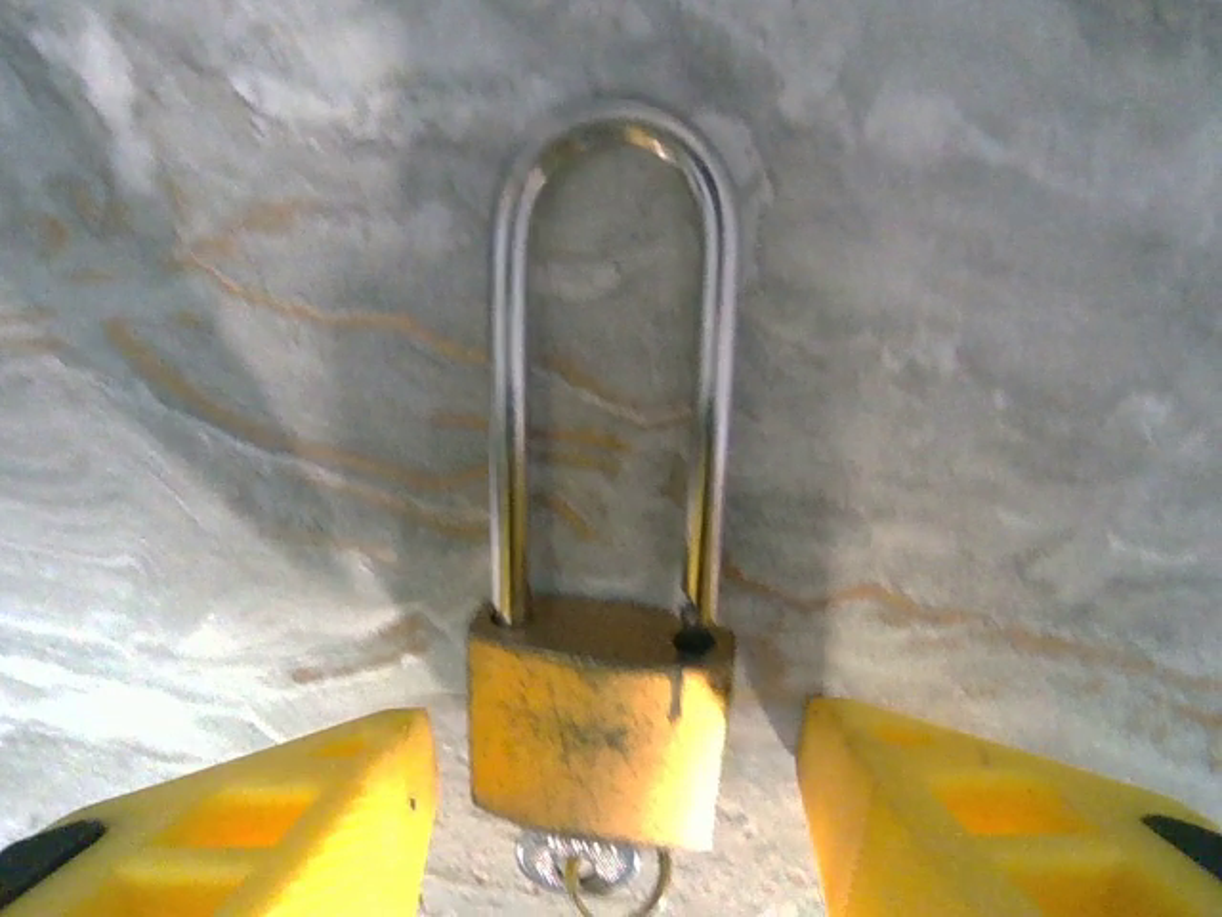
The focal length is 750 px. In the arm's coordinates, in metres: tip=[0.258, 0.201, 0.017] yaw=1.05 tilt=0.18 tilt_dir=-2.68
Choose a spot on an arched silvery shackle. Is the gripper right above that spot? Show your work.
Arched silvery shackle: pixel (508, 383)
Going straight down, the gripper lands at: (622, 740)
Error right in the image ≈ -0.012 m
Error up in the image ≈ 0.046 m
Image right, in the arm's axes = (cos(yaw), sin(yaw)) = (cos(1.05), sin(1.05)) = (0.498, 0.867)
Image up, in the arm's axes = (-sin(yaw), cos(yaw)) = (-0.867, 0.498)
Move = error right · image right + error up · image up = -0.012 · (0.498, 0.867) + 0.046 · (-0.867, 0.498) = (-0.046, 0.013) m
Goal = tip + move = (0.258, 0.201) + (-0.046, 0.013) = (0.212, 0.214) m
Distance to move = √((-0.046)² + 0.013²) = 0.048 m
Lined up (within 0.02 m)? 0.048 ≥ 0.02, so no
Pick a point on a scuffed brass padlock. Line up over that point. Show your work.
Scuffed brass padlock: pixel (598, 734)
Going straight down, the gripper lands at: (622, 740)
Error right in the image ≈ -0.001 m
Error up in the image ≈ 0.010 m
Image right, in the arm's axes = (cos(yaw), sin(yaw)) = (cos(1.05), sin(1.05)) = (0.498, 0.867)
Image up, in the arm's axes = (-sin(yaw), cos(yaw)) = (-0.867, 0.498)
Move = error right · image right + error up · image up = -0.001 · (0.498, 0.867) + 0.010 · (-0.867, 0.498) = (-0.009, 0.004) m
Goal = tip + move = (0.258, 0.201) + (-0.009, 0.004) = (0.249, 0.205) m
Distance to move = √((-0.009)² + 0.004²) = 0.010 m
Lined up before the move (within 0.02 m)? 0.010 < 0.02, so yes
